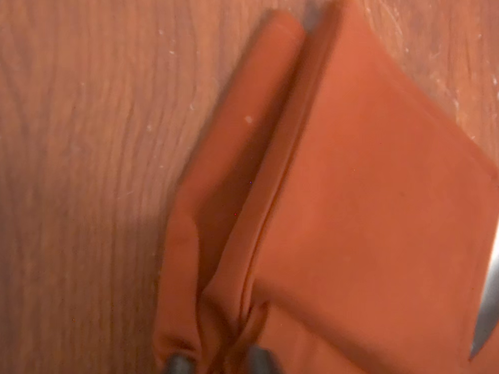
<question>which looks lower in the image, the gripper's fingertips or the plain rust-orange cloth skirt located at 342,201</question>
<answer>the gripper's fingertips</answer>
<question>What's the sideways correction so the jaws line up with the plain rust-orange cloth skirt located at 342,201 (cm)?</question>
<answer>4.7 right</answer>
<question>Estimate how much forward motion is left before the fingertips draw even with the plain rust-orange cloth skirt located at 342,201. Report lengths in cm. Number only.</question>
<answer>5.2</answer>
